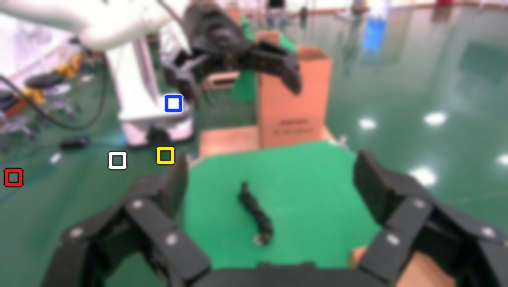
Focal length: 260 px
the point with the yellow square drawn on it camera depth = 7.4 feet
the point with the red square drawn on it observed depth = 6.8 feet
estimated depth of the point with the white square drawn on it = 7.2 feet
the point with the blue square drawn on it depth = 7.7 feet
